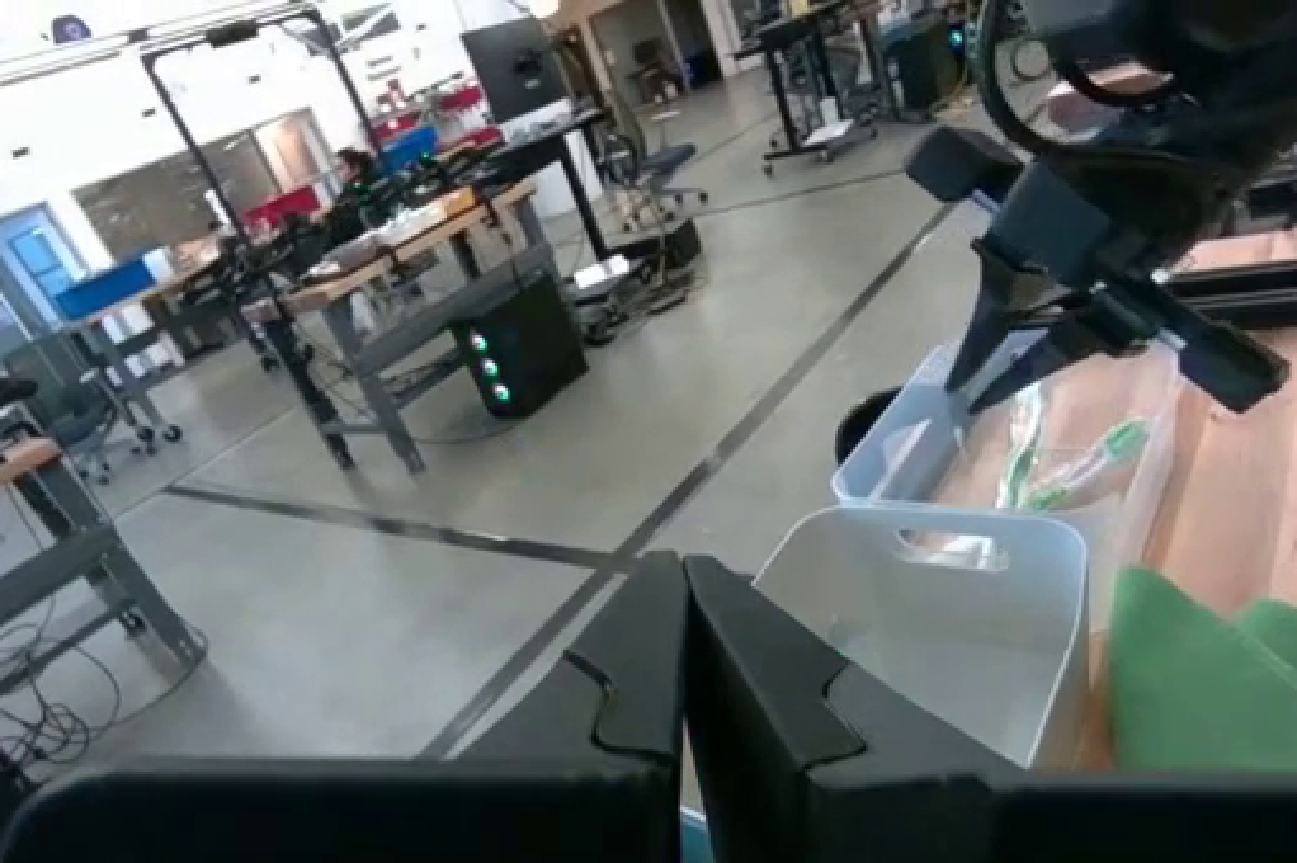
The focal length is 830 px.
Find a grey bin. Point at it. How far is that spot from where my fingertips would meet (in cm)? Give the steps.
Where the fingertips would meet: pixel (683, 607), depth ≈ 11.0 cm
Grey bin: pixel (960, 630), depth ≈ 41.6 cm
Forward = object depth - fingertip depth = 41.6 - 11.0 = 30.6 cm
Right of the fingertips ≈ 17.0 cm
Down from the fingertips ≈ 6.6 cm
Straight-line distance = sqrt(forward^2 + right^2 + down^2) = sqrt(30.6^2 + 17.0^2 + 6.6^2) = 35.6 cm
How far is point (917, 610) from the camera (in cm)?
42.8
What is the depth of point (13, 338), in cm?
498.2
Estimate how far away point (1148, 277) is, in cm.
34.7
